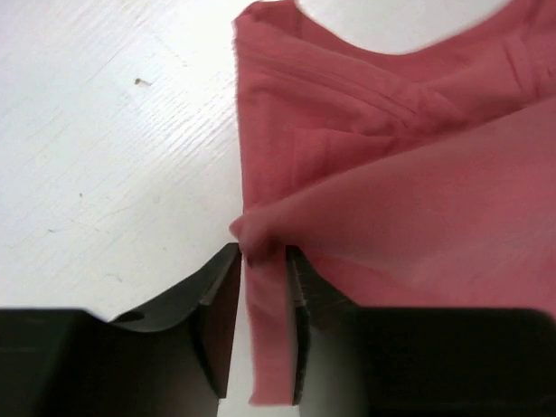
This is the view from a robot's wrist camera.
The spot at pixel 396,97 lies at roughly 20.7 cm from the camera.
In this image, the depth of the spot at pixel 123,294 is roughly 26.3 cm.
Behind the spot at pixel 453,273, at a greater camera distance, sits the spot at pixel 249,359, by 6.5 cm.
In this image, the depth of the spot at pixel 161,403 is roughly 6.2 cm.
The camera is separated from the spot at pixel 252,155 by 21.0 cm.
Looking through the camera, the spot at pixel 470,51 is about 21.1 cm away.
